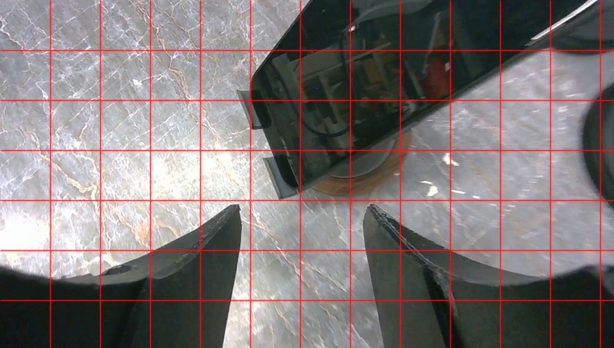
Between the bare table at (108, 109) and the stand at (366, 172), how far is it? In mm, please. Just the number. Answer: 185
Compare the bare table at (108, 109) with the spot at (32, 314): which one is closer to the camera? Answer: spot at (32, 314)
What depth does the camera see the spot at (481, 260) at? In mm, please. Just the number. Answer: 208
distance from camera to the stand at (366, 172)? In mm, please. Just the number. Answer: 206
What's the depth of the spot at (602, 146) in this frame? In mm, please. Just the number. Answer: 205
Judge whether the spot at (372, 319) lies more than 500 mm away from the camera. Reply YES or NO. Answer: NO
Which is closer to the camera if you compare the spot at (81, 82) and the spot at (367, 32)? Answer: spot at (367, 32)
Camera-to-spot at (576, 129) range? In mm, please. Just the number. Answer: 219
